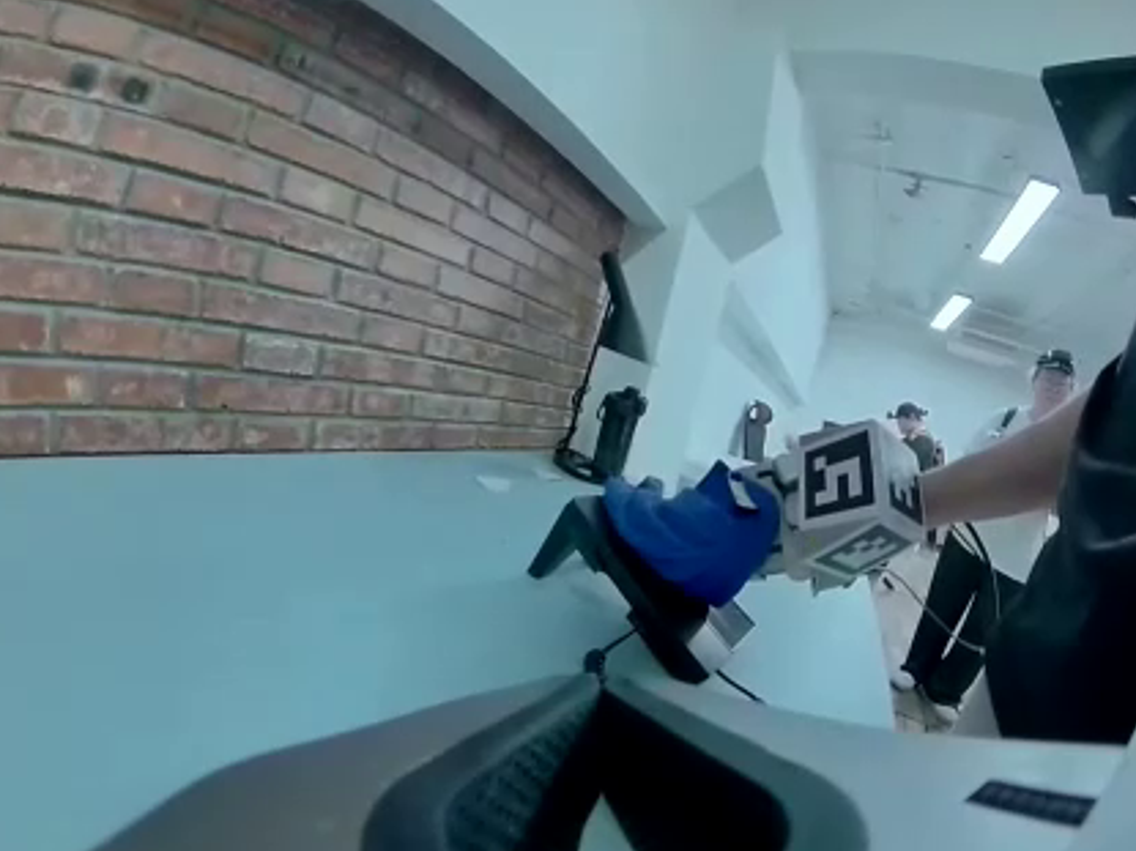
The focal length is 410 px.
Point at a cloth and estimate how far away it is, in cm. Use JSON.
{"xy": [696, 537], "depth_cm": 31.1}
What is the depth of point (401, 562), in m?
0.366
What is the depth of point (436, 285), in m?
0.676
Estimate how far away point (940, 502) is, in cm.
24.4
